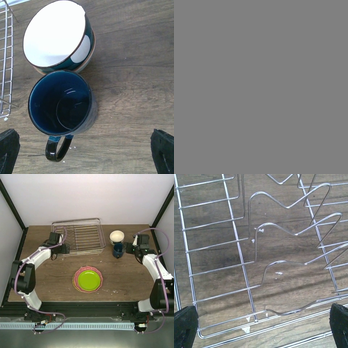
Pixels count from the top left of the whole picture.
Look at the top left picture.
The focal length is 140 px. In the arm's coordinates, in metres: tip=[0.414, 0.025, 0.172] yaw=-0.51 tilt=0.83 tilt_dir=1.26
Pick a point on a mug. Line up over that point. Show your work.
Mug: pixel (61, 103)
Spot straight below the gripper: (104, 140)
Error right in the image ≈ -0.075 m
Error up in the image ≈ 0.065 m
Image right, in the arm's axes = (cos(yaw), sin(yaw)) = (cos(-0.51), sin(-0.51)) = (0.873, -0.488)
Image up, in the arm's axes = (-sin(yaw), cos(yaw)) = (0.488, 0.873)
Move = error right * image right + error up * image up = -0.075 * (0.873, -0.488) + 0.065 * (0.488, 0.873) = (-0.034, 0.093) m
New position = tip + move = (0.414, 0.025) + (-0.034, 0.093) = (0.380, 0.118) m
Distance to move = sqrt((-0.034)^2 + 0.093^2) = 0.099 m
Lined up before the move (within 0.02 m)? 0.099 >= 0.02, so no
